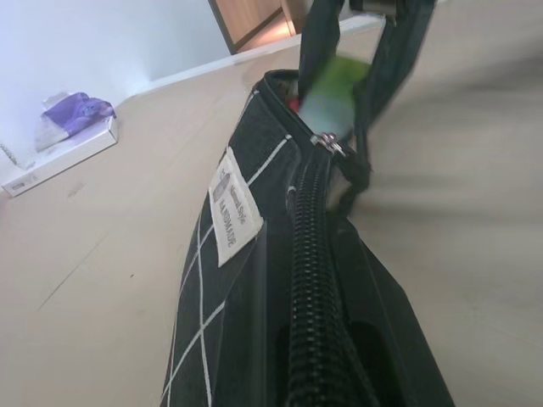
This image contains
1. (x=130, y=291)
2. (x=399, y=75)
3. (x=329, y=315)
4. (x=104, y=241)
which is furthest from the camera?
(x=104, y=241)

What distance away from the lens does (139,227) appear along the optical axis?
0.282 meters

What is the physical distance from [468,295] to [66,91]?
69.6 centimetres

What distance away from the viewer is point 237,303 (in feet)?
0.215

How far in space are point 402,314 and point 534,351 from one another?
0.090 metres

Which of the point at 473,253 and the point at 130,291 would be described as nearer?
the point at 473,253

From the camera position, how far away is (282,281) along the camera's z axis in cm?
6.4

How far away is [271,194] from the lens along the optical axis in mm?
116

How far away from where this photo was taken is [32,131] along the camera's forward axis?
0.603 meters

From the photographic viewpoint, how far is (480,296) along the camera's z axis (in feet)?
0.441

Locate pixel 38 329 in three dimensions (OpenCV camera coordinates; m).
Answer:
(-0.158, 0.086, 0.225)

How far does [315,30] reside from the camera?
16.0 cm

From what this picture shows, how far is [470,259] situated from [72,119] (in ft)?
2.107

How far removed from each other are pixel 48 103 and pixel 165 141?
12.08 inches

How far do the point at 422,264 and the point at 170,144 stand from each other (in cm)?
34.4

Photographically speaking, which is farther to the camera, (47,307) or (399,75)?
(47,307)

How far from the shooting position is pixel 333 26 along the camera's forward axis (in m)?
0.156

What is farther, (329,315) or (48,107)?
(48,107)

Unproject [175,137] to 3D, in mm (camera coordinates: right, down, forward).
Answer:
(-123, -87, 432)

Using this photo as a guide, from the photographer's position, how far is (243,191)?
0.136 m

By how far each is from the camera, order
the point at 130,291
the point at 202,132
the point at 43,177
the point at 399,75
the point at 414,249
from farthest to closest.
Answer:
the point at 43,177
the point at 202,132
the point at 130,291
the point at 414,249
the point at 399,75

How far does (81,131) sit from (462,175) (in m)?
0.605

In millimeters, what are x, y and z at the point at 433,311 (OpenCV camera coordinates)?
(68, 45, 137)
